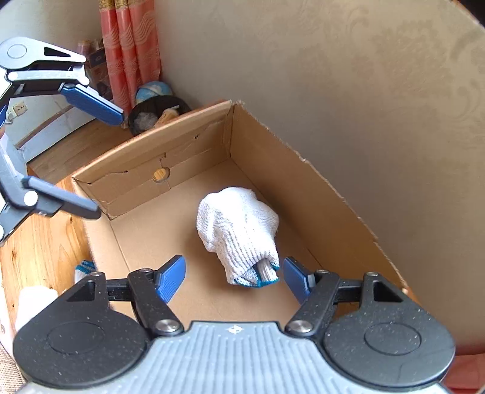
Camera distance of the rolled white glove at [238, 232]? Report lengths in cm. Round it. Roughly 24 cm.
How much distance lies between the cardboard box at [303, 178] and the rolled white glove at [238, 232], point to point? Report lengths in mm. Roughly 92 mm.
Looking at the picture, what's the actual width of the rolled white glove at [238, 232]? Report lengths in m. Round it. Roughly 0.09 m.
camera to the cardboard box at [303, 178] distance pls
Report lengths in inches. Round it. Roughly 9 in.
